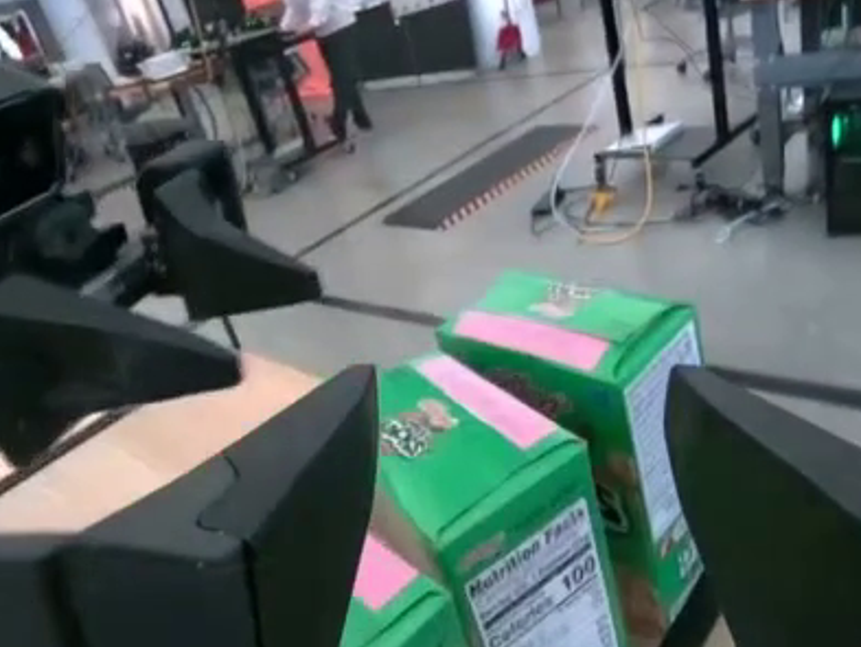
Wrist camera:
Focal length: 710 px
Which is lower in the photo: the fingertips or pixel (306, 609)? Pixel (306, 609).
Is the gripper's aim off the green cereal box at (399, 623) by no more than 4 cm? No.
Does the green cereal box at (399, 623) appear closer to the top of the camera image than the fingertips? No.
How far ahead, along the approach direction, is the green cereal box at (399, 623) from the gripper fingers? Around 10 mm.
